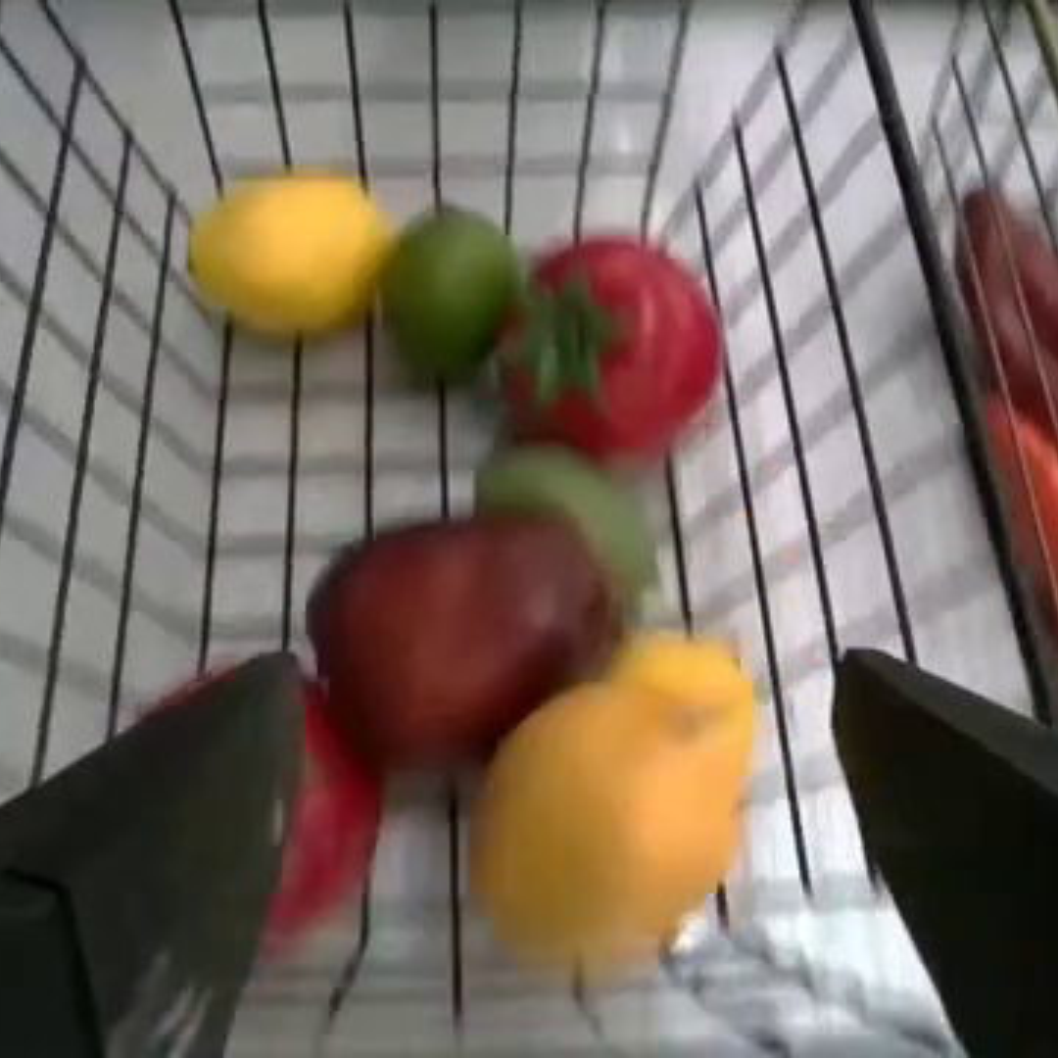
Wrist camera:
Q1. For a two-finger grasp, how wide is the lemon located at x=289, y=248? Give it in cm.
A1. Roughly 6.4 centimeters

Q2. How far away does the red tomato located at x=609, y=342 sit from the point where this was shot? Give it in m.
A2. Roughly 0.271 meters

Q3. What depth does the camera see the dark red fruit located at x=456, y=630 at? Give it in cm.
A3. Roughly 22.2 centimeters

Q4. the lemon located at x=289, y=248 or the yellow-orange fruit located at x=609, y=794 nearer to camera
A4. The yellow-orange fruit

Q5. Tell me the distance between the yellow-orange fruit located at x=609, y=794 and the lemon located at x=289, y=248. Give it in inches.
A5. Roughly 7.8 inches

